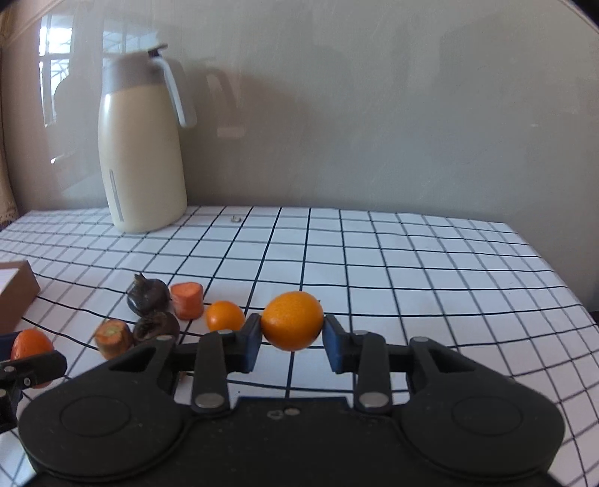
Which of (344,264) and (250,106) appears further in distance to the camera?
(250,106)

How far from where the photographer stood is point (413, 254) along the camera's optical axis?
0.335 m

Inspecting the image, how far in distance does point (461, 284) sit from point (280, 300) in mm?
244

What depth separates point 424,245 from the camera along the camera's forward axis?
0.354 m

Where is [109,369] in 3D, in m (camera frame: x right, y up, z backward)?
(-0.052, -0.033, -0.062)

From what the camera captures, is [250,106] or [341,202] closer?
[250,106]

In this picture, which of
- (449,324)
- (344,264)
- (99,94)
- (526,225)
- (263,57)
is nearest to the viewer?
(449,324)

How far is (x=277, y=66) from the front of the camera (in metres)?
0.363

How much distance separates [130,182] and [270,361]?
313 mm

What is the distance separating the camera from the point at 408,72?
34.1 cm

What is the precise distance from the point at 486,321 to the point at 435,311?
0.060 metres

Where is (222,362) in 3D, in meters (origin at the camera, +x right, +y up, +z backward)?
(-0.021, -0.031, -0.076)

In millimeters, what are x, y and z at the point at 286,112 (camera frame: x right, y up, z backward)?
(-10, 224, -399)

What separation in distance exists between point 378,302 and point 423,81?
353 millimetres

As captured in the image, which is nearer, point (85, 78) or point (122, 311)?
point (122, 311)

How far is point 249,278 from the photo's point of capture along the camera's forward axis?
0.295 meters

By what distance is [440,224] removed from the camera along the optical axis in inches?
16.18

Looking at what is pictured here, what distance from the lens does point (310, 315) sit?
13.4 cm

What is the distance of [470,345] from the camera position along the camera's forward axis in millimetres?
204

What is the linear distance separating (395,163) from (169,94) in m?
0.372

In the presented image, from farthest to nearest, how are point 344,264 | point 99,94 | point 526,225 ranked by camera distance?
1. point 526,225
2. point 99,94
3. point 344,264

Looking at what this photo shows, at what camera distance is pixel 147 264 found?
318 mm

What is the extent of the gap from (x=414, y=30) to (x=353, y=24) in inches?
3.87
